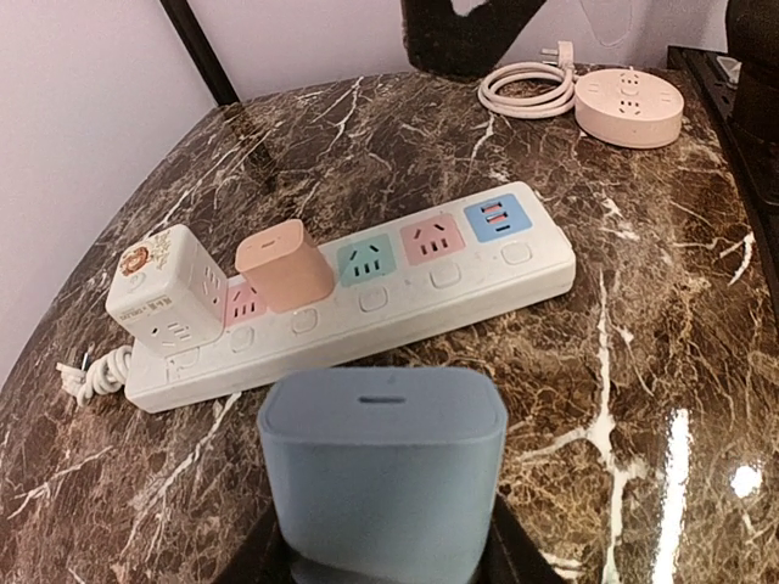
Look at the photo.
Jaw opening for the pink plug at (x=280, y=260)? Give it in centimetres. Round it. 4
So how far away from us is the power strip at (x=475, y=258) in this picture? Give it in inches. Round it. 9
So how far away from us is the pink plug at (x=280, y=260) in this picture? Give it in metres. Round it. 0.21
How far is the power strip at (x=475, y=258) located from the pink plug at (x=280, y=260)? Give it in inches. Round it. 4
